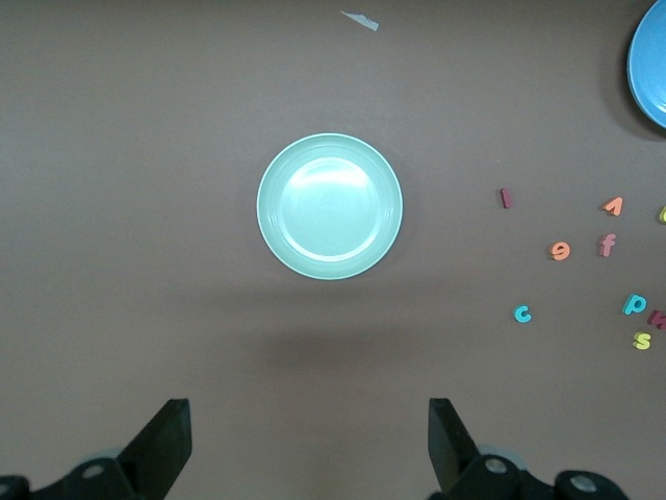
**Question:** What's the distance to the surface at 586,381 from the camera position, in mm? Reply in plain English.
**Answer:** From where the picture was taken, the surface at 586,381 is about 608 mm away.

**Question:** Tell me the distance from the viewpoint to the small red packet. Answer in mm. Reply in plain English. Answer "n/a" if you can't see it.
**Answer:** n/a

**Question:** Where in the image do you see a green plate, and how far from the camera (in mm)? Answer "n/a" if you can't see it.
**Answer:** 330,206, 566 mm

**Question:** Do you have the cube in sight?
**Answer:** no

